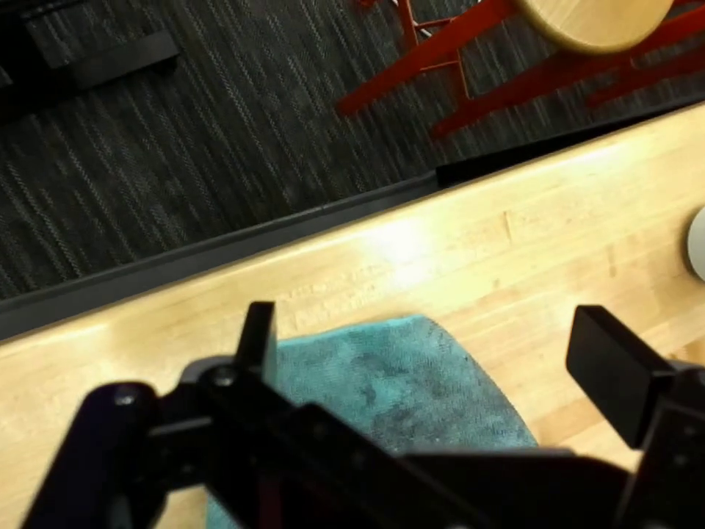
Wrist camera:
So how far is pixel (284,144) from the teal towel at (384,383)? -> 106.5 centimetres
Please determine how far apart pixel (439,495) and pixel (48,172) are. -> 129.8 centimetres
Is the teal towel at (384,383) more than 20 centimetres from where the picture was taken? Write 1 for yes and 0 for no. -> 1
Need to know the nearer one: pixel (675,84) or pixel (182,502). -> pixel (182,502)
